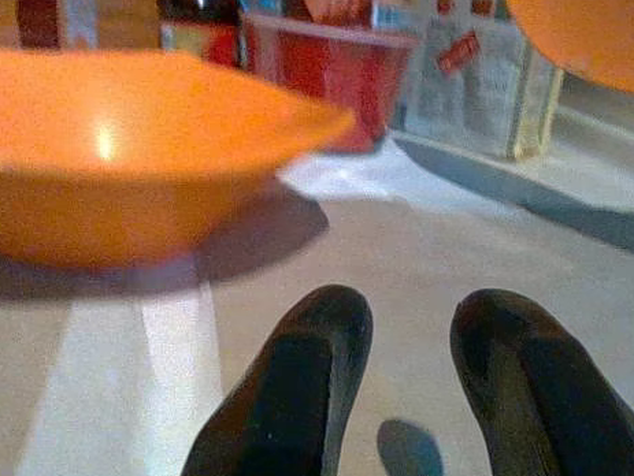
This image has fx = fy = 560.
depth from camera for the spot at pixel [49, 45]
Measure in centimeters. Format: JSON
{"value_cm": 44.3}

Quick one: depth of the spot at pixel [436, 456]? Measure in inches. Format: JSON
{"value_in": 5.5}

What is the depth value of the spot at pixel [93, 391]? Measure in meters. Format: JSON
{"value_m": 0.149}

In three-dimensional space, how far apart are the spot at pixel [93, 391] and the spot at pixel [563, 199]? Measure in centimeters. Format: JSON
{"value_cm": 32.4}

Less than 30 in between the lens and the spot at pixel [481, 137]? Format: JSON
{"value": true}

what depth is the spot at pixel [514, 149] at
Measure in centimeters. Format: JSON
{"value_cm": 44.6}

